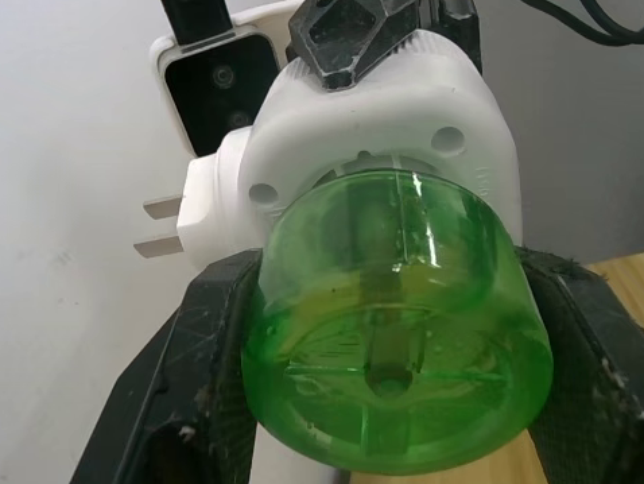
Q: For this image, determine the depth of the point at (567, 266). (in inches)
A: 3.2 in
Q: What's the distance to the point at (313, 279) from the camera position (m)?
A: 0.073 m
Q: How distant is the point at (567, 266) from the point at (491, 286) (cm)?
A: 1.9 cm
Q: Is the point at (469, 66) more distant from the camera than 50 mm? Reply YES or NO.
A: YES
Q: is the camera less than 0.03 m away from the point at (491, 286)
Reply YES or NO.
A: NO
